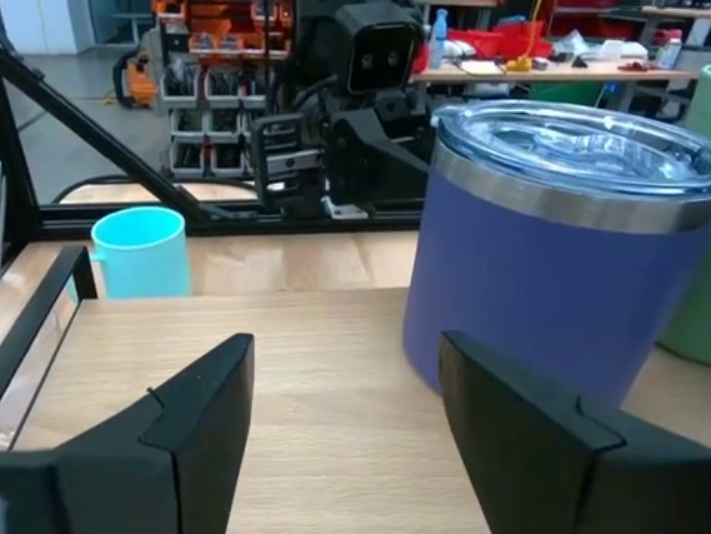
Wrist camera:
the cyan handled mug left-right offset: Left 15.1 centimetres
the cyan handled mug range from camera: 42.5 centimetres
